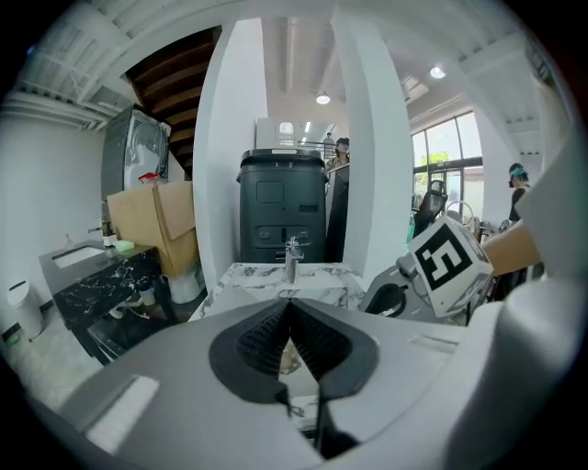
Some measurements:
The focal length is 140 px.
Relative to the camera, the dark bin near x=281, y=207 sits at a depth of 79.1 cm.
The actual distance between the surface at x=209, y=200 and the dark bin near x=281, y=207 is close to 41.6 cm.
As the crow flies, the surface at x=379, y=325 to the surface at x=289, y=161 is 82.3 cm.
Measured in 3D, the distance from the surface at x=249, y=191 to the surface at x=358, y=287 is 72.9 cm.
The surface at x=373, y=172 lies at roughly 47.8 cm from the camera.
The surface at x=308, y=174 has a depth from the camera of 77.9 cm.
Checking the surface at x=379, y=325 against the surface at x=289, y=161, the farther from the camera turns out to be the surface at x=289, y=161.
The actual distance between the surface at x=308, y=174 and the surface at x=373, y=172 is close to 39.0 cm.
